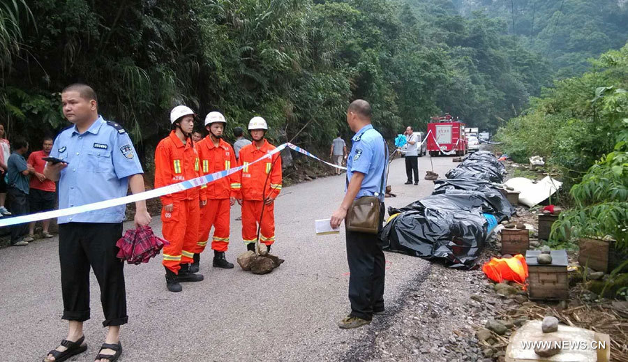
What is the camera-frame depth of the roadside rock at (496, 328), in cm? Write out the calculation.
Edges: (487, 321), (506, 332)
Actual size parallel to the image plane ≈ 20.2 cm
Size in the image = sqrt((506 - 487)^2 + (332 - 321)^2) = 22 px
Focal length ≈ 480 px
Depth = focal length * actual size / size in the image = 480 * 20.2 / 22 = 440.7 cm
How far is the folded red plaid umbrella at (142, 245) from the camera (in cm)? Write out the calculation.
Edges: (150, 226), (121, 260)
Actual size parallel to the image plane ≈ 32.3 cm
Size in the image = sqrt((150 - 121)^2 + (260 - 226)^2) = 45 px
Depth = focal length * actual size / size in the image = 480 * 32.3 / 45 = 344.5 cm
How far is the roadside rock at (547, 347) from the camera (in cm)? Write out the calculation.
Edges: (534, 349), (561, 348)
Actual size parallel to the image plane ≈ 17.3 cm
Size in the image = sqrt((561 - 534)^2 + (349 - 348)^2) = 27 px
Depth = focal length * actual size / size in the image = 480 * 17.3 / 27 = 307.6 cm
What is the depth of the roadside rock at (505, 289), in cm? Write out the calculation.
Edges: (494, 286), (517, 291)
Actual size parallel to the image plane ≈ 27.6 cm
Size in the image = sqrt((517 - 494)^2 + (291 - 286)^2) = 24 px
Depth = focal length * actual size / size in the image = 480 * 27.6 / 24 = 552.0 cm
